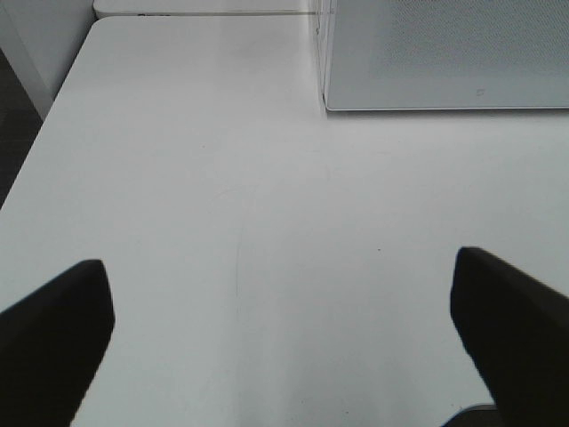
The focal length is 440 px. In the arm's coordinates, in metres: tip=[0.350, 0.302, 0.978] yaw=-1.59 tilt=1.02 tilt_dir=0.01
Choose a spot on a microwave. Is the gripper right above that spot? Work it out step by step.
Microwave: pixel (392, 53)
Going straight down, the gripper lands: below the picture
Offset right in the picture ≈ 0.109 m
Offset up in the picture ≈ 0.350 m
Picture right, in the arm's axes = (cos(yaw), sin(yaw)) = (cos(-1.59), sin(-1.59)) = (-0.019, -1.000)
Picture up, in the arm's axes = (-sin(yaw), cos(yaw)) = (1.000, -0.019)
Move = offset right × picture right + offset up × picture up = 0.109 × (-0.019, -1.000) + 0.350 × (1.000, -0.019) = (0.348, -0.116) m
Target = tip + move = (0.350, 0.302) + (0.348, -0.116) = (0.698, 0.186) m
Distance to move = √(0.348² + (-0.116)²) = 0.367 m
Lined up (within 0.02 m)? 0.367 ≥ 0.02, so no
